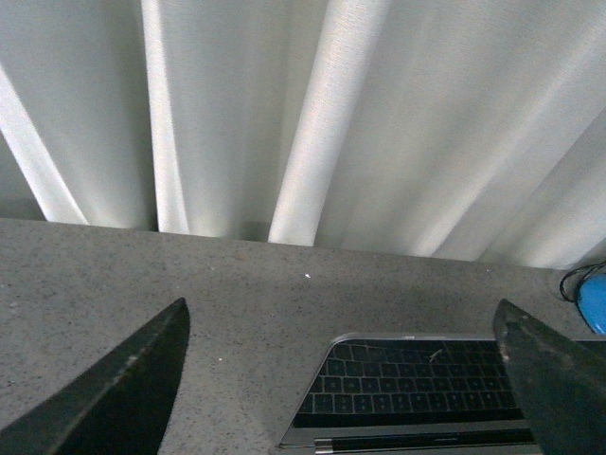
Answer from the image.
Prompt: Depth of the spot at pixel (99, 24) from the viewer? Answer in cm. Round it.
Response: 29

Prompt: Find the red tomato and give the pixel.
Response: Not found.

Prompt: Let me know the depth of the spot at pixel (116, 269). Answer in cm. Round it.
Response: 40

